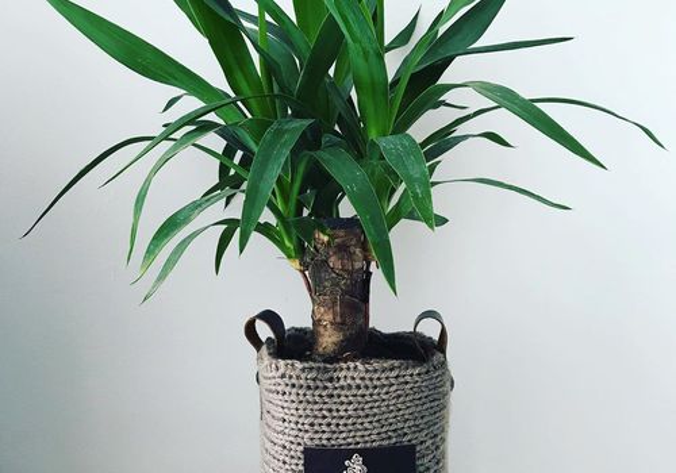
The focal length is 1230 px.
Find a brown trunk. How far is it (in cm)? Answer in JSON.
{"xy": [340, 289], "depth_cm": 124.0}
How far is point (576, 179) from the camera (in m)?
1.51
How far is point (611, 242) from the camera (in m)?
1.52
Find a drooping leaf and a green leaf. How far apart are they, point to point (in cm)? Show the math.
Drooping leaf: at (176, 129), depth ≈ 112.7 cm
Green leaf: at (486, 49), depth ≈ 118.1 cm
Gap across the image ≈ 30.2 cm
Depth gap = 118.1 − 112.7 = 5.4 cm
Straight-line distance = √(gap across the image² + depth gap²) = √(30.2² + 5.4²) = 30.7 cm
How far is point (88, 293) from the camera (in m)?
1.53
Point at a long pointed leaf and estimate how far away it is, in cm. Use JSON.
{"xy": [363, 206], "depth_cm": 108.2}
